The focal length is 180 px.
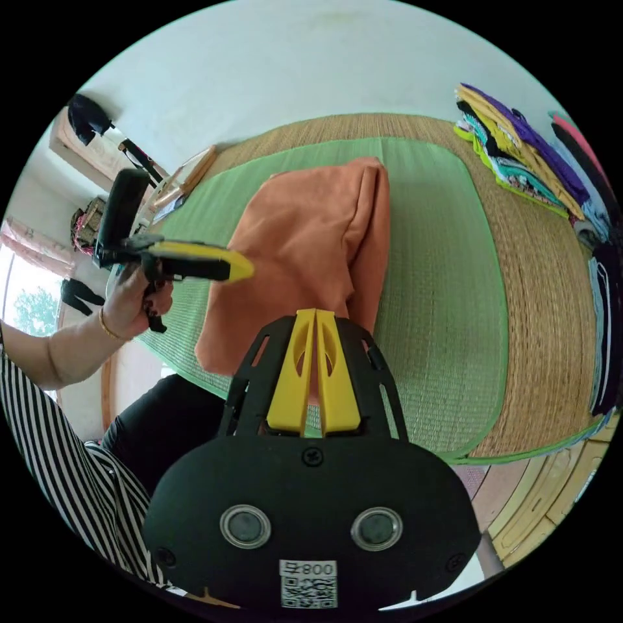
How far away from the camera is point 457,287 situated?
1.057ft

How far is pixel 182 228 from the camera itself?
0.762 metres

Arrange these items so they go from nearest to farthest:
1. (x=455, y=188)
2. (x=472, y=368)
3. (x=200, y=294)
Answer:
(x=472, y=368) → (x=455, y=188) → (x=200, y=294)

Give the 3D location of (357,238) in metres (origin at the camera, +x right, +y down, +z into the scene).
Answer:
(0.086, -0.154, 0.337)

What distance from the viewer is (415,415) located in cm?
29.3

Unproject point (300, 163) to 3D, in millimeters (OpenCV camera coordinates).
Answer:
(-55, -604, 576)

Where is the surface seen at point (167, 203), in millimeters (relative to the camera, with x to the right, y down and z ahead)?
(-1071, -821, 915)

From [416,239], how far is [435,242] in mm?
49

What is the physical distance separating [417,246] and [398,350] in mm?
246

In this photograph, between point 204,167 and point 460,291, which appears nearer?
point 460,291

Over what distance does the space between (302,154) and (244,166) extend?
348mm

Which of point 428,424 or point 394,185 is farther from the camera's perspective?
point 394,185

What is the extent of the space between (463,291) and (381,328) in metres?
0.205

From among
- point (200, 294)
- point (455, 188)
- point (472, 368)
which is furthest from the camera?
point (200, 294)

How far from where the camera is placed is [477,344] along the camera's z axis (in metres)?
0.282

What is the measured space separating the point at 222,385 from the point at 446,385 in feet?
1.723

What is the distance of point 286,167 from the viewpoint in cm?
59.9

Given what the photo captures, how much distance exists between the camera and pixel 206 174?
0.882 meters

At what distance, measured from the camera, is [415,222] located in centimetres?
38.3

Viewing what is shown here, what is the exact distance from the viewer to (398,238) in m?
0.390

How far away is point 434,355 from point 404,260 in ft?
0.712

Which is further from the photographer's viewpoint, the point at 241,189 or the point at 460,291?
the point at 241,189

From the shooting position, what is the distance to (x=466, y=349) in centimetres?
29.0
